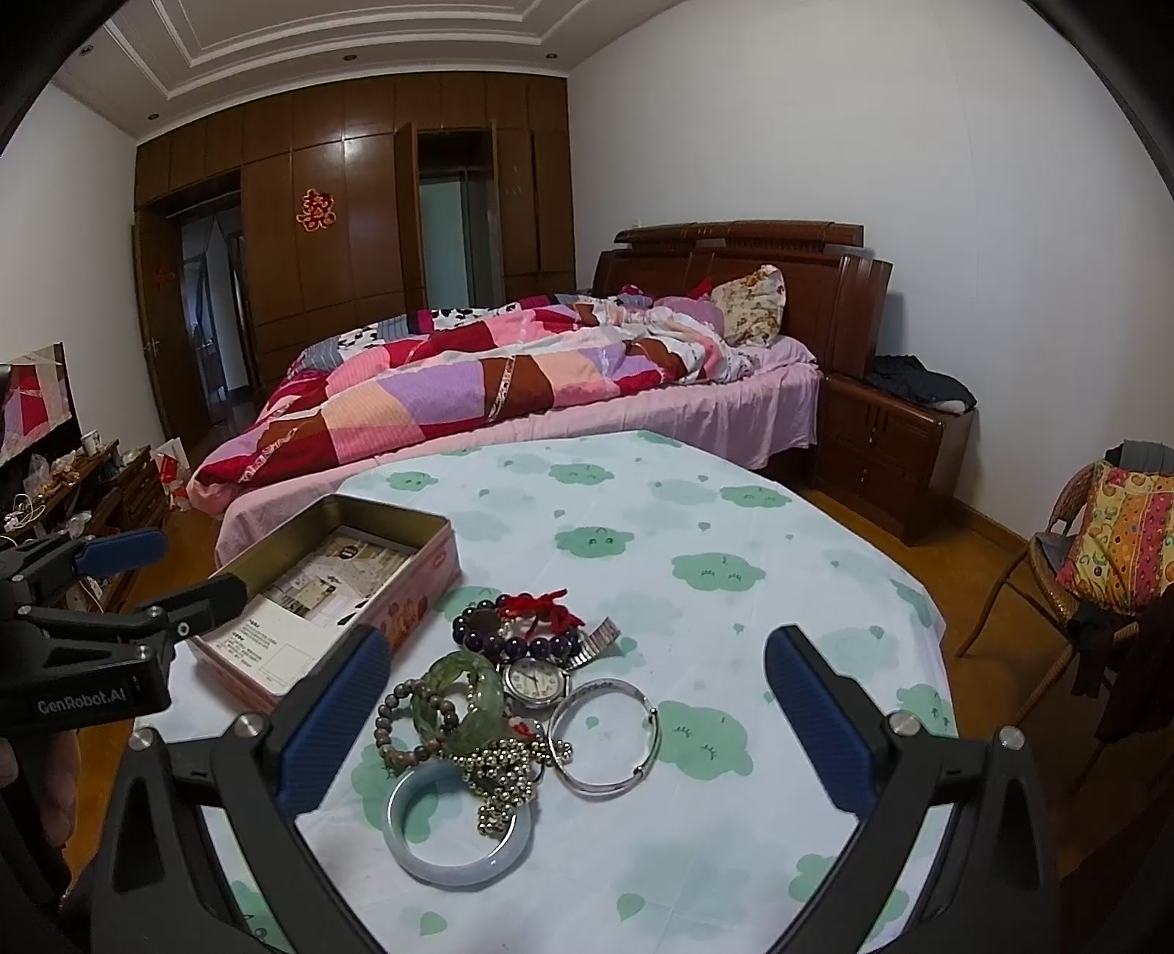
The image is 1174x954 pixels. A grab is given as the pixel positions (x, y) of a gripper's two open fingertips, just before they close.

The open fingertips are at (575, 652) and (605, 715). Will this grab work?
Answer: No

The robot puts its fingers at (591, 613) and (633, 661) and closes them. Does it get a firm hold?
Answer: Yes

